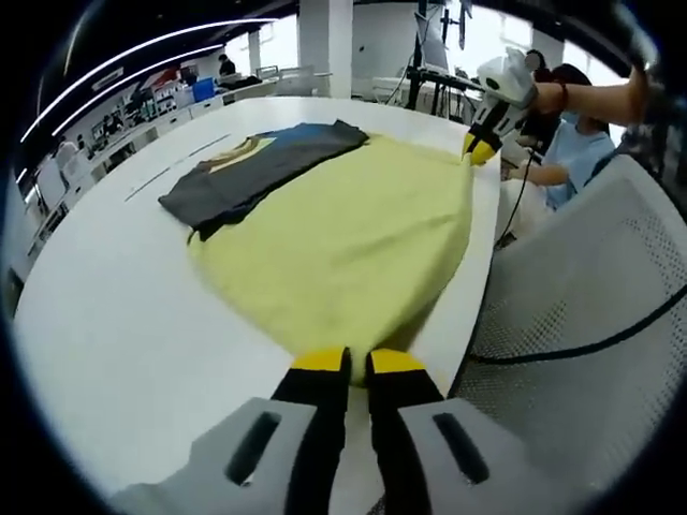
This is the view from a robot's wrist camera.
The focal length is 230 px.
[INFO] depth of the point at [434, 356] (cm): 12.8
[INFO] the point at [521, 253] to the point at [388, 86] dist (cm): 225.7
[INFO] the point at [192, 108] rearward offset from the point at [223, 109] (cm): 73.3
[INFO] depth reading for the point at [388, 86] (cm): 174.1
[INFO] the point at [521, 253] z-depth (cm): 16.3
